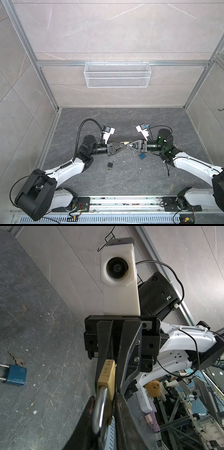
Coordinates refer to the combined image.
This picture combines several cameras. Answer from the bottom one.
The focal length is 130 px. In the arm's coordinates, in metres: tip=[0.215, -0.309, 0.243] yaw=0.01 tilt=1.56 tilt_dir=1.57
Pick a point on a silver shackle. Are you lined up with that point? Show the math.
Silver shackle: pixel (99, 412)
Spot straight below the gripper: (105, 404)
Gap right in the image ≈ -0.017 m
Gap up in the image ≈ -0.019 m
Image right, in the arm's axes = (cos(yaw), sin(yaw)) = (cos(0.01), sin(0.01)) = (1.000, 0.010)
Image up, in the arm's axes = (-sin(yaw), cos(yaw)) = (-0.010, 1.000)
Move = gap right * image right + gap up * image up = -0.017 * (1.000, 0.010) + (-0.019) * (-0.010, 1.000) = (-0.017, -0.019) m
Goal = tip + move = (0.215, -0.309) + (-0.017, -0.019) = (0.198, -0.328) m
Distance to move = sqrt((-0.017)^2 + (-0.019)^2) = 0.025 m
Lined up (within 0.02 m)? 0.025 >= 0.02, so no
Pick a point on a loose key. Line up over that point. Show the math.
Loose key: pixel (17, 360)
Spot straight below the gripper: (105, 404)
Gap right in the image ≈ -0.059 m
Gap up in the image ≈ 0.176 m
Image right, in the arm's axes = (cos(yaw), sin(yaw)) = (cos(0.01), sin(0.01)) = (1.000, 0.010)
Image up, in the arm's axes = (-sin(yaw), cos(yaw)) = (-0.010, 1.000)
Move = gap right * image right + gap up * image up = -0.059 * (1.000, 0.010) + 0.176 * (-0.010, 1.000) = (-0.061, 0.175) m
Goal = tip + move = (0.215, -0.309) + (-0.061, 0.175) = (0.154, -0.134) m
Distance to move = sqrt((-0.061)^2 + 0.175^2) = 0.185 m
Lined up to begin with (within 0.02 m)? 0.185 >= 0.02, so no
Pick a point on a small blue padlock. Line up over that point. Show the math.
Small blue padlock: pixel (14, 374)
Spot straight below the gripper: (105, 404)
Gap right in the image ≈ -0.044 m
Gap up in the image ≈ 0.136 m
Image right, in the arm's axes = (cos(yaw), sin(yaw)) = (cos(0.01), sin(0.01)) = (1.000, 0.010)
Image up, in the arm's axes = (-sin(yaw), cos(yaw)) = (-0.010, 1.000)
Move = gap right * image right + gap up * image up = -0.044 * (1.000, 0.010) + 0.136 * (-0.010, 1.000) = (-0.045, 0.136) m
Goal = tip + move = (0.215, -0.309) + (-0.045, 0.136) = (0.170, -0.173) m
Distance to move = sqrt((-0.045)^2 + 0.136^2) = 0.143 m
Lined up to begin with (within 0.02 m)? 0.143 >= 0.02, so no
